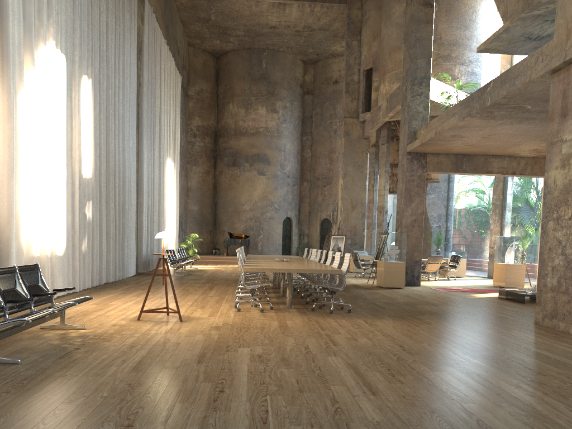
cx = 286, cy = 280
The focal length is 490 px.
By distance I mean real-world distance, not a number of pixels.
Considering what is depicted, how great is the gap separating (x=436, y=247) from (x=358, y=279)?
5.90 metres

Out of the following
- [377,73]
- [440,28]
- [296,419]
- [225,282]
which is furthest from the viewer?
[377,73]

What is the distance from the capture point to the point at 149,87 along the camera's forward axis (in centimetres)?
1596

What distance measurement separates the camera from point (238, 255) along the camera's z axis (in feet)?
26.9

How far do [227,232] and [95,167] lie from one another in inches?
588

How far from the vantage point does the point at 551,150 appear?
7474 mm

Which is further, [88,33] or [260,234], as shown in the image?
[260,234]

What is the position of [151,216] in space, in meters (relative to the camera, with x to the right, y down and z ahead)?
(-4.56, -2.19, 16.66)

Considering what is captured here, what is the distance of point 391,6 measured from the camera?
58.0 ft

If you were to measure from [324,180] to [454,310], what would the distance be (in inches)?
786

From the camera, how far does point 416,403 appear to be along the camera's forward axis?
370 cm

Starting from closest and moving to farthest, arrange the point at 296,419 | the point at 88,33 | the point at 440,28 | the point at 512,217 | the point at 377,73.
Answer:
the point at 296,419 → the point at 88,33 → the point at 440,28 → the point at 377,73 → the point at 512,217

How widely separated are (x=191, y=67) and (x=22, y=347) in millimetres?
24805

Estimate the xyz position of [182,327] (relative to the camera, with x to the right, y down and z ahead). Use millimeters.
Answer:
(-1385, 628, 6597)

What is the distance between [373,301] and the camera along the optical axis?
33.7 feet

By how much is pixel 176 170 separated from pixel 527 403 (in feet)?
66.9

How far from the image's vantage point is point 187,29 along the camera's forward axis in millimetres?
24338

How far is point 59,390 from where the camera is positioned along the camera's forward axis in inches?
149

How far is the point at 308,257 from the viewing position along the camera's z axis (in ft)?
45.7

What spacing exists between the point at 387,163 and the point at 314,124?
988cm

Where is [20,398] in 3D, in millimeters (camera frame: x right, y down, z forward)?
(-1925, 853, 3557)

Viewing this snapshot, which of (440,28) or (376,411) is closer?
(376,411)

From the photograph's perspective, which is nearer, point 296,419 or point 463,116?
point 296,419
